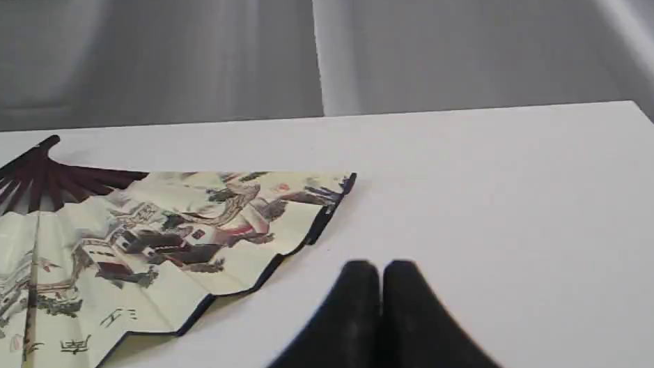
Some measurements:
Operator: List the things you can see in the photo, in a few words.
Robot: Folding fan, white table, grey backdrop, dark gripper fingers
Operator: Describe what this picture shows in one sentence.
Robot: An open, cream folding fan with a printed scene of buildings lies on the left of a white table, with a grey backdrop behind it and dark gripper fingers in the foreground.
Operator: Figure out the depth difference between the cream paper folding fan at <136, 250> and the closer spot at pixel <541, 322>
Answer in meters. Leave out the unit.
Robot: 0.084
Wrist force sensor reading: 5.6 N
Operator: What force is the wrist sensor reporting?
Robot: The wrist force sensor reads 5.6 N.
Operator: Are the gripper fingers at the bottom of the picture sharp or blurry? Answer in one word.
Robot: Blurry
